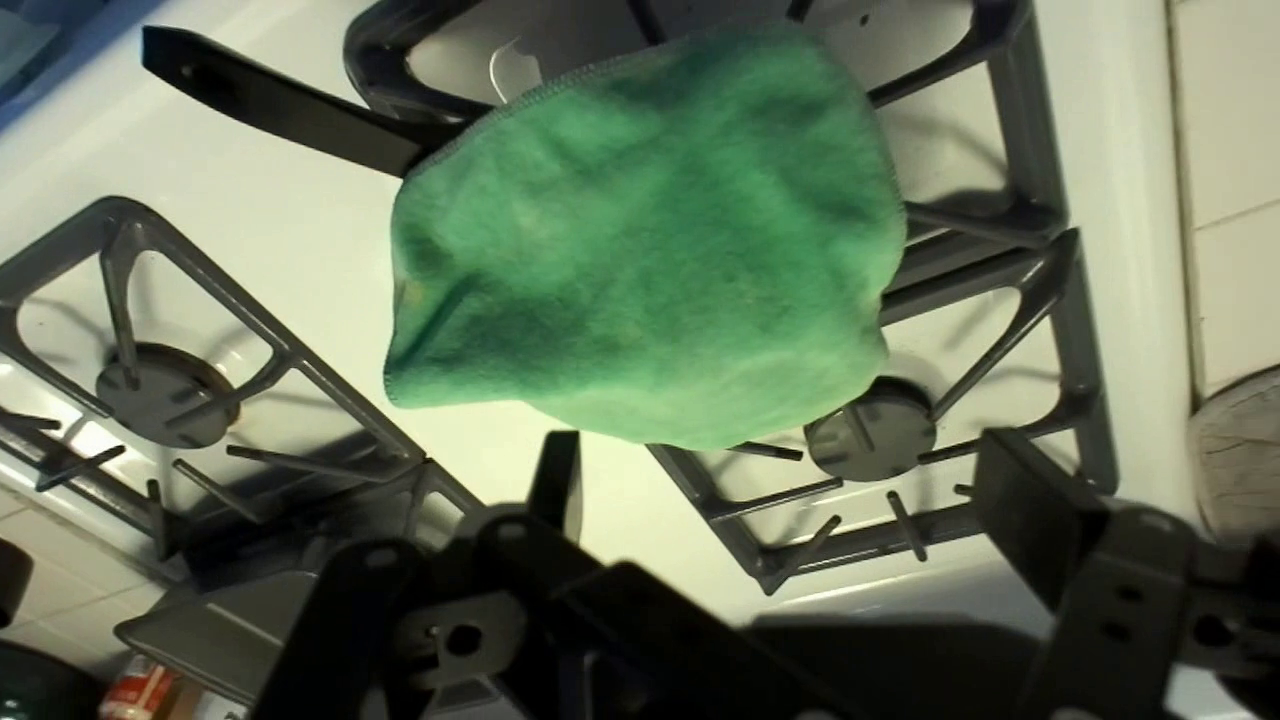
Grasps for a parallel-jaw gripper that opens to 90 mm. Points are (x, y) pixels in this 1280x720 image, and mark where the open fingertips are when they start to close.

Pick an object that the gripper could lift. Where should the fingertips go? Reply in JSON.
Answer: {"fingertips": [[100, 298], [155, 312]]}

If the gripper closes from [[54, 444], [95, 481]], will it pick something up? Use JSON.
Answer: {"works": true}

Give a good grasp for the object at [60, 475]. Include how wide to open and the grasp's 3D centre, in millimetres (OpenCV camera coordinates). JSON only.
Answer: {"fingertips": [[67, 446], [103, 471]], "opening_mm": 28, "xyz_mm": [-383, 65, 503]}

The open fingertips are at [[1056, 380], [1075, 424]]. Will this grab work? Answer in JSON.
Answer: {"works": true}

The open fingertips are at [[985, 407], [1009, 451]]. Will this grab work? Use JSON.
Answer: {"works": false, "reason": "misses"}

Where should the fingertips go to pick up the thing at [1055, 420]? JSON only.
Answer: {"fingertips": [[1068, 374], [1096, 418]]}

